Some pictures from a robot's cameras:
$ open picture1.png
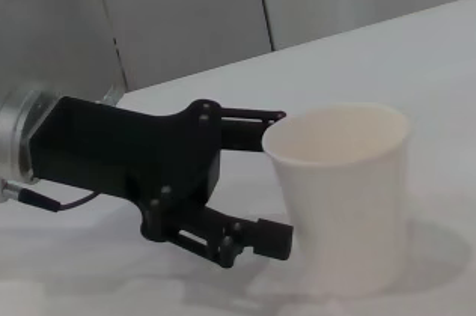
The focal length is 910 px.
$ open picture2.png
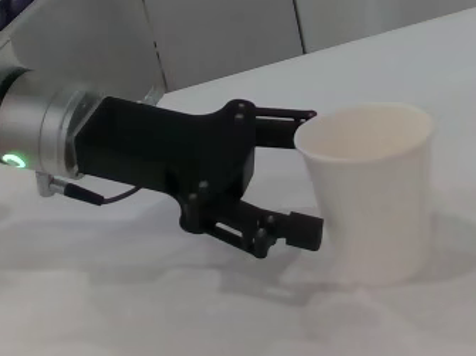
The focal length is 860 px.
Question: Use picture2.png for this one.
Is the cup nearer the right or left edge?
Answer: right

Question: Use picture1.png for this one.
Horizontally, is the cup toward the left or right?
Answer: right

